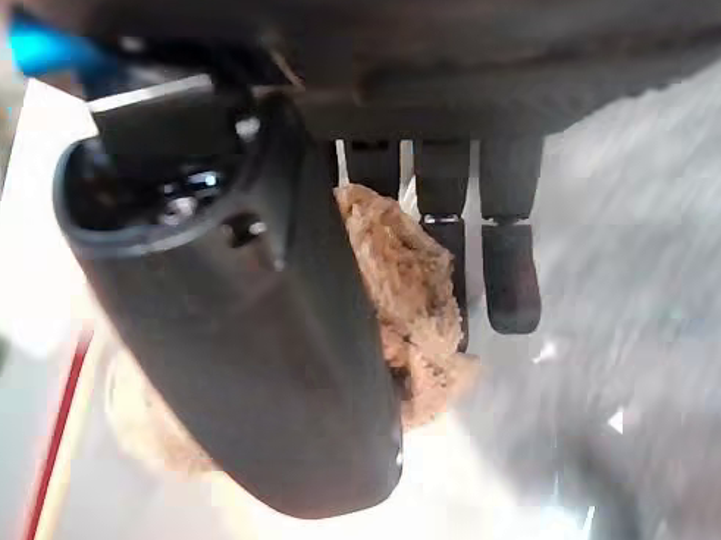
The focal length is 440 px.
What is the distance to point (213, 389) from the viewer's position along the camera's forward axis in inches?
2.72

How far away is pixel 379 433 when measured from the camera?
0.089 metres

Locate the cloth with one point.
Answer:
(403, 281)

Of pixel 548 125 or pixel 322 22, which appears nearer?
pixel 322 22

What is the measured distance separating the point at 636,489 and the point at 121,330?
0.182 metres

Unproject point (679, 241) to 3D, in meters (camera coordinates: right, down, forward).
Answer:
(0.124, -0.011, 0.164)

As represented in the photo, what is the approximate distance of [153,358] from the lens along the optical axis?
2.58 inches

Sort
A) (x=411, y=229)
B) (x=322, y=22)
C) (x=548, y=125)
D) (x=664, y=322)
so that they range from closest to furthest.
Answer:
(x=322, y=22)
(x=548, y=125)
(x=411, y=229)
(x=664, y=322)

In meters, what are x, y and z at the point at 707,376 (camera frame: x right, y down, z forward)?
(0.128, 0.039, 0.155)

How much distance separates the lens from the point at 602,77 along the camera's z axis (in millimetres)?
55

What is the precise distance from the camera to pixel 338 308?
72 millimetres

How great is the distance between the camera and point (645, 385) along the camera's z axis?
165 millimetres

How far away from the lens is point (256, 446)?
7.9 centimetres

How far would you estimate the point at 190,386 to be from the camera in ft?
0.226

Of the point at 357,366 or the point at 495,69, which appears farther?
the point at 357,366

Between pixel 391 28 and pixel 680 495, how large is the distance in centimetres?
18.6

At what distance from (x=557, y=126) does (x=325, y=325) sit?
50mm
